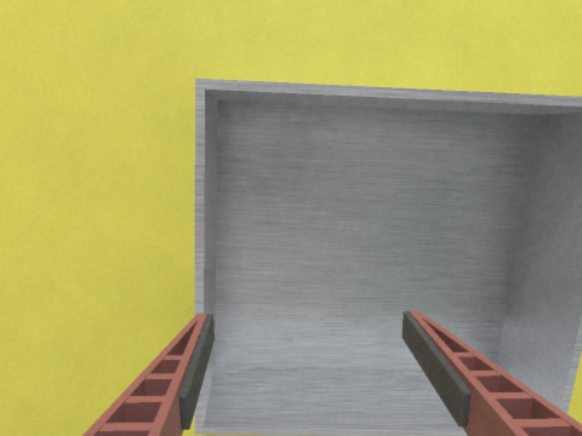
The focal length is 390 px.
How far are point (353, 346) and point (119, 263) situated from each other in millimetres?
139

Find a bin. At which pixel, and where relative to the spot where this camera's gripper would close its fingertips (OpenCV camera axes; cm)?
[391, 245], offset (4.9, -1.6, 10.1)

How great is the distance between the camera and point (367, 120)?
0.200m

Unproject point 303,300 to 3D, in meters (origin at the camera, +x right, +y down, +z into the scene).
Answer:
(0.007, 0.046, 0.217)

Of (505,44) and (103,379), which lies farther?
(103,379)

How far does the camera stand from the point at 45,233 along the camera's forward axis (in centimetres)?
20.1

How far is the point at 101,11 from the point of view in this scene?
0.595 feet

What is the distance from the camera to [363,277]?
0.217 metres

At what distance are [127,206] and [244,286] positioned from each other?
0.075 meters

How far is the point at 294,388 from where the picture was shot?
207 mm

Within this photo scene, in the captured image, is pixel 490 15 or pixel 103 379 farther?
pixel 103 379

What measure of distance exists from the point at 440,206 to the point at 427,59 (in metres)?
0.075

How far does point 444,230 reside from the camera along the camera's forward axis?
21.5cm

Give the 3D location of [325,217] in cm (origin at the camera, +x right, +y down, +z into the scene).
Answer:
(1.8, 0.0, 20.8)

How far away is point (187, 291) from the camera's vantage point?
214 millimetres

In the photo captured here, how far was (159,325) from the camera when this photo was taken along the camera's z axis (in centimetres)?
21.7

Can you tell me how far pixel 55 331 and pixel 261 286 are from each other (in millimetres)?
119
